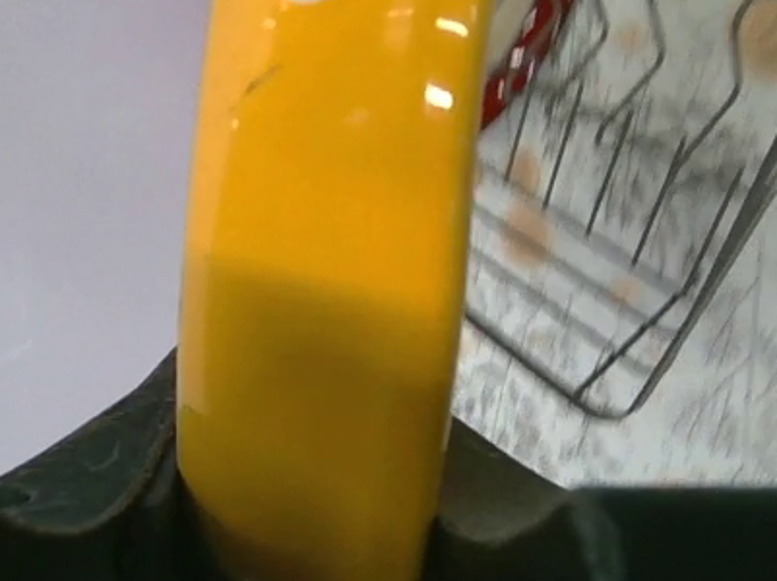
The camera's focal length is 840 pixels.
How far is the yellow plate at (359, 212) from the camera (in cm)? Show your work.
Real size ≈ 2.6 cm
Opposite edges: (190, 195), (467, 224)
Apparent size = sqrt((467 - 190)^2 + (224 - 195)^2) = 279 px
Distance = focal length * real size / apparent size = 840 * 2.6 / 279 = 7.8 cm
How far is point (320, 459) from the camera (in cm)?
8.1
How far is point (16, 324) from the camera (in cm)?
57.7
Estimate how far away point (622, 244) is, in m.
0.45
